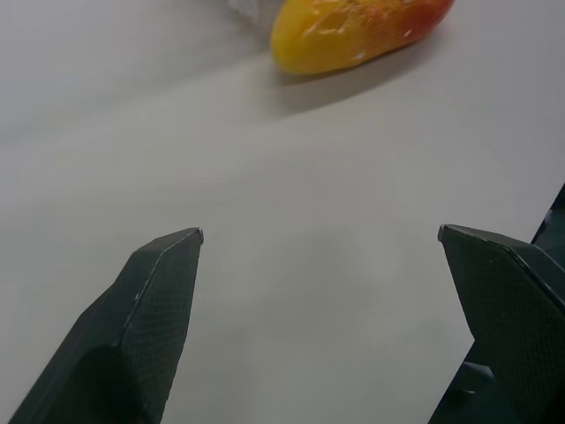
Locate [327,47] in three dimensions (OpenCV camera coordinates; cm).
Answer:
(2.4, -8.8, 18.4)

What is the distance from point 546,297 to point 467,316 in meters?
0.028

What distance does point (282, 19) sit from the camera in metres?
0.188

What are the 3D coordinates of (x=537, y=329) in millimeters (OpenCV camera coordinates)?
(47, 21, 63)

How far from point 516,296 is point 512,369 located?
0.016 metres

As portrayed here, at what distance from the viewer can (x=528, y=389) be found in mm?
66

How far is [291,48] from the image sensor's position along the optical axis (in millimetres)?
184

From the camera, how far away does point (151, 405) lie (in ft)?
0.206

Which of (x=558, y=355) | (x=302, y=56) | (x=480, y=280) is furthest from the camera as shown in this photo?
(x=302, y=56)

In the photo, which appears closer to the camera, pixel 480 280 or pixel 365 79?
pixel 480 280

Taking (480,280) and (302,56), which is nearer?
(480,280)

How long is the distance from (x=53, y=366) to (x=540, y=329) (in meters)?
0.083

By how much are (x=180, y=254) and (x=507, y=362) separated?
0.075 metres

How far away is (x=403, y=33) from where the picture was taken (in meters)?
0.194

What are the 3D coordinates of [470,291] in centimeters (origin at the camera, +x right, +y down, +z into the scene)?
(4.6, 1.9, 8.4)

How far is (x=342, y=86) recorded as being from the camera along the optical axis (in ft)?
0.636

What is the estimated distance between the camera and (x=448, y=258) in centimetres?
9.8

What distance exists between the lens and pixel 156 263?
70 millimetres

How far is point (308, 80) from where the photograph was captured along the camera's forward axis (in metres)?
0.199

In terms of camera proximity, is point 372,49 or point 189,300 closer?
point 189,300

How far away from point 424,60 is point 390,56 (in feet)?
0.061

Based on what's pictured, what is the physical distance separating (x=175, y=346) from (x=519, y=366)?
7.0cm

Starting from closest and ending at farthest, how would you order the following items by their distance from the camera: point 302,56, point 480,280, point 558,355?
1. point 558,355
2. point 480,280
3. point 302,56
